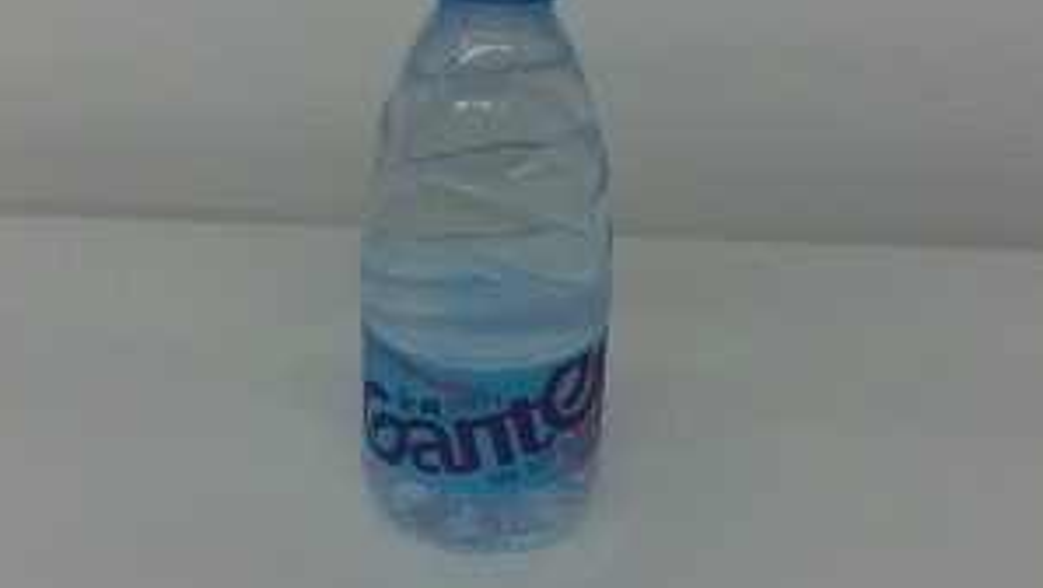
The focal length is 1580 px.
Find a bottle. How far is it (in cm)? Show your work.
Location: (484, 250)
Opposite edges: (365, 229), (607, 229)
Apparent size = 607 - 365 = 242 px
Real size ≈ 6.2 cm
Depth = focal length × real size / apparent size = 1580 × 6.2 / 242 = 40.5 cm
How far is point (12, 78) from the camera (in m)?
0.64
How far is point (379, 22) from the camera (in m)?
0.63
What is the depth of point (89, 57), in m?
0.64
